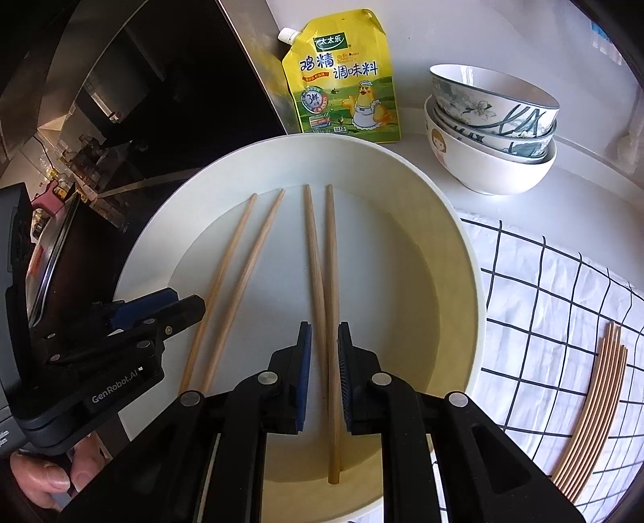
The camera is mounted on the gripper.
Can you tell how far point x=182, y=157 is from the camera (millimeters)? Roughly 326 millimeters from the viewpoint.
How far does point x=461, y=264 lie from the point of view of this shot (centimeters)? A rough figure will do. Point x=461, y=264 sits about 11 centimeters away.
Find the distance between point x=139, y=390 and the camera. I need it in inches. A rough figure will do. Roughly 3 inches from the viewpoint.
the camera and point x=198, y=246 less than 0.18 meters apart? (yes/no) no
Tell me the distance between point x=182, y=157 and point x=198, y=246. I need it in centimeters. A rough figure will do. Estimated: 21 centimeters.
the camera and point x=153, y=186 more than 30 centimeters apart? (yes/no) yes
